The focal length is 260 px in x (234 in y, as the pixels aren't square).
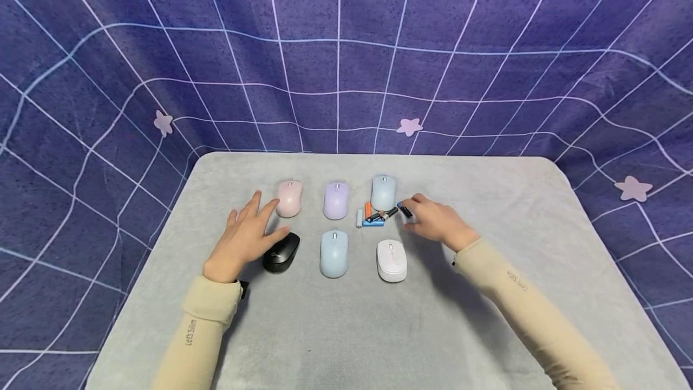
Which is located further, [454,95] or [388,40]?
[454,95]

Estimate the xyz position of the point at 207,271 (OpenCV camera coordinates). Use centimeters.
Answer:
(-21.9, 12.8, 38.8)

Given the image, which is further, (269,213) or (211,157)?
(211,157)

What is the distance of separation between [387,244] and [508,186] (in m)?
0.382

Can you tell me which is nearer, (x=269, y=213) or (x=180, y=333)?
(x=180, y=333)

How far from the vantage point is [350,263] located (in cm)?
54.4

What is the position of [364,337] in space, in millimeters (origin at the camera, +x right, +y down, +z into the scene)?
(20, 282, 459)

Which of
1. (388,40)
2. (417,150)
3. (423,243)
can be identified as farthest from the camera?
(417,150)

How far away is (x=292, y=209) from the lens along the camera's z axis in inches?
24.03

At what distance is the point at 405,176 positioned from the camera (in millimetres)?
686

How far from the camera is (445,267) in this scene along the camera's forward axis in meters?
0.548

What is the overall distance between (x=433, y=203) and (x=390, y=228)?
0.438 ft

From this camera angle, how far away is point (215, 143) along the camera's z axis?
2.388 ft

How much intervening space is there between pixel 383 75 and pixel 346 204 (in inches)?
12.49

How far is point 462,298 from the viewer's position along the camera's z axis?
0.503 meters

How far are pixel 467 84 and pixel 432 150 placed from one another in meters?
0.225

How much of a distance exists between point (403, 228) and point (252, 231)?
32.7 centimetres

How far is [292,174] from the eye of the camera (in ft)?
2.261

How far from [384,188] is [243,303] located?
0.403 metres

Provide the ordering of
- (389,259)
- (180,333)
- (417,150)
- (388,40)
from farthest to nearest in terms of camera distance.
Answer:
(417,150) → (389,259) → (388,40) → (180,333)

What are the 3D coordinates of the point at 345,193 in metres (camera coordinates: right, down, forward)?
(-0.018, -0.004, 0.628)

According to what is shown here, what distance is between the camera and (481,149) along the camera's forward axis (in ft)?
2.312

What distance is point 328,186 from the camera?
63.3 centimetres
